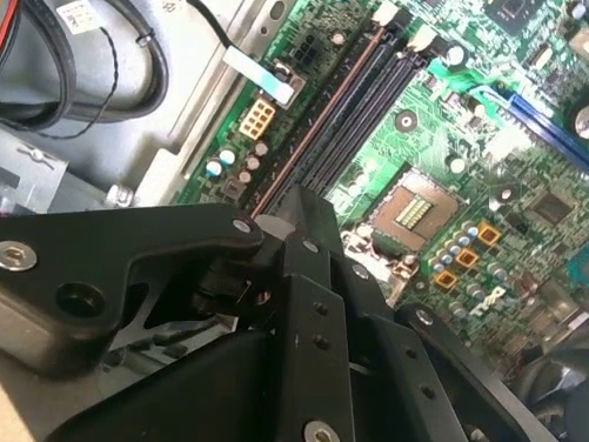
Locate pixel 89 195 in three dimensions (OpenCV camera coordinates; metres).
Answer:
(-0.112, -0.014, 0.253)

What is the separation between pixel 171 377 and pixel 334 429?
2.6cm

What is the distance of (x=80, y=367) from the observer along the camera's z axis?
67 millimetres

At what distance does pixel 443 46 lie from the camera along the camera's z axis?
8.30 inches

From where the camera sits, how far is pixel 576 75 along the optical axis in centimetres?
23.6

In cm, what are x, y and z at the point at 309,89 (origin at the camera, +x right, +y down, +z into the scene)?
(0.8, -6.5, 23.2)

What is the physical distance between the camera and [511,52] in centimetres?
23.0

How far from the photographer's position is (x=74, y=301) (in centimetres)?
7.0

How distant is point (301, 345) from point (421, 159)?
19.7cm

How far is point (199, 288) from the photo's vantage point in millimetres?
106

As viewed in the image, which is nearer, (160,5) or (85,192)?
(160,5)

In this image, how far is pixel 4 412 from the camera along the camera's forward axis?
0.061 m

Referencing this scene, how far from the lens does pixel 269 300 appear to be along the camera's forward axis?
0.335 feet

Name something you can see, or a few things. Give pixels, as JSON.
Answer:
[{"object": "ram", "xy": [327, 115]}]

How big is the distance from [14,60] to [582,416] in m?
0.333

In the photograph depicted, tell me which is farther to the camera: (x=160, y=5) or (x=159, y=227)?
(x=160, y=5)

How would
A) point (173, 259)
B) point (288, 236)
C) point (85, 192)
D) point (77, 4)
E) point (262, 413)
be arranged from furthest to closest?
point (85, 192), point (77, 4), point (288, 236), point (173, 259), point (262, 413)

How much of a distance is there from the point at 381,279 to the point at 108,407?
23.2cm
